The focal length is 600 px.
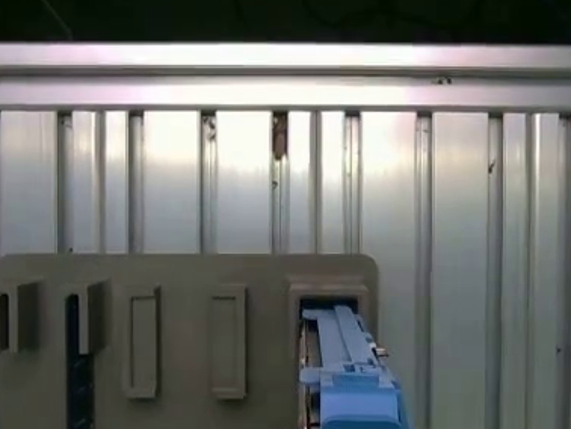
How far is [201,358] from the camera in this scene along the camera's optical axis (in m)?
0.32

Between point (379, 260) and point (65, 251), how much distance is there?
0.577ft

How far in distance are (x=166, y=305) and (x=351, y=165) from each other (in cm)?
12.7

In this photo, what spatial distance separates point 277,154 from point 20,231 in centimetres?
14.9

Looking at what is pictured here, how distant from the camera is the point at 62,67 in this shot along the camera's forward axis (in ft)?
1.11

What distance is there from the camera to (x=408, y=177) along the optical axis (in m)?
0.33

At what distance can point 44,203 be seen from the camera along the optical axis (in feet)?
1.11

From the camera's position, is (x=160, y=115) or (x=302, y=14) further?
(x=302, y=14)

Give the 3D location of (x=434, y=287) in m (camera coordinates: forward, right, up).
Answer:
(0.330, 0.083, -0.041)

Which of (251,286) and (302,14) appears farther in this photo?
(302,14)

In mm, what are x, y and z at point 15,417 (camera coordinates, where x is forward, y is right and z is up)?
(330, -147, -111)

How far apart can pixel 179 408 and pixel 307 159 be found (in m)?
0.15

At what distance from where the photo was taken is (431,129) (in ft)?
1.10

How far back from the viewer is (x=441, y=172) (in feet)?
1.09

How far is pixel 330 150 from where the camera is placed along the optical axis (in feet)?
1.09

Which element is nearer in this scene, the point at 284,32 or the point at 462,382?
the point at 462,382

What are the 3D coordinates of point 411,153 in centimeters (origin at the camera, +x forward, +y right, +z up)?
(33.2, 7.0, 3.4)

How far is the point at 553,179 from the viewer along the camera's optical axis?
1.080 ft

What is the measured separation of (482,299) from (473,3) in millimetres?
968

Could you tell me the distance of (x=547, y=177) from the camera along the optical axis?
0.33 meters

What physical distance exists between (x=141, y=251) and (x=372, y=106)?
15.2cm
